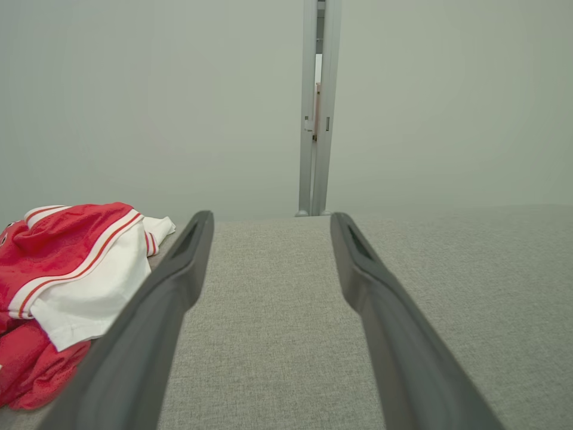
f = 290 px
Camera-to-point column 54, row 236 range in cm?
Approximately 28.3 centimeters
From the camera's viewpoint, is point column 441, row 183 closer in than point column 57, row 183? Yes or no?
No
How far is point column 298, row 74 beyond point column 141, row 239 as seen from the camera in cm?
Approximately 37.4 centimeters
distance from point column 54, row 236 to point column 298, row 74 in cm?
Approximately 61.6 centimeters
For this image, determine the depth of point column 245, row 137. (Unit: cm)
Approximately 73.9 centimeters
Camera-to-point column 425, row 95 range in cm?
Approximately 76.5 centimeters
